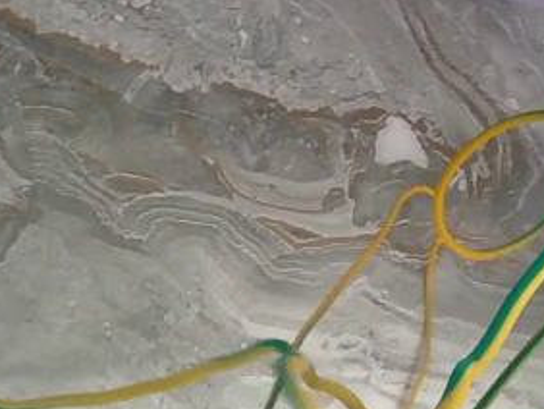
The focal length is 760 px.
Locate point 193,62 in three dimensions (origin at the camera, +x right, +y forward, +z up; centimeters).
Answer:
(-2.3, 23.5, 4.3)

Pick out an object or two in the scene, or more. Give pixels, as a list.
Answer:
- green-yellow cables [512, 303]

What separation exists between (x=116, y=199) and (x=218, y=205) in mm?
31

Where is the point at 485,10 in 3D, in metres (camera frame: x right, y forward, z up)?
(0.082, 0.289, 0.074)

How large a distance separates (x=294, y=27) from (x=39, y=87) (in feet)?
0.277

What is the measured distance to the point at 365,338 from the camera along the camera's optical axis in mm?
243

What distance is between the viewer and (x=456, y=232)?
26.5cm

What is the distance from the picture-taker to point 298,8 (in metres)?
0.254

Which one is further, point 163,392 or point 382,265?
point 382,265

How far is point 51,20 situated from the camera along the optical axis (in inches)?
8.63

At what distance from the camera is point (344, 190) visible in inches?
9.82

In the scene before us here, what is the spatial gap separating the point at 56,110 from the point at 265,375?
3.81 inches

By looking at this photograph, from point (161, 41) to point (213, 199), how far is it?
1.95 inches

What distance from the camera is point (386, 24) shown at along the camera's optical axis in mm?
268

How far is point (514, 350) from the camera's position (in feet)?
0.878

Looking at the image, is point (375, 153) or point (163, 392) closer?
point (163, 392)

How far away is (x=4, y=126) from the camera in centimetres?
20.9

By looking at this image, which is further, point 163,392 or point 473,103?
point 473,103
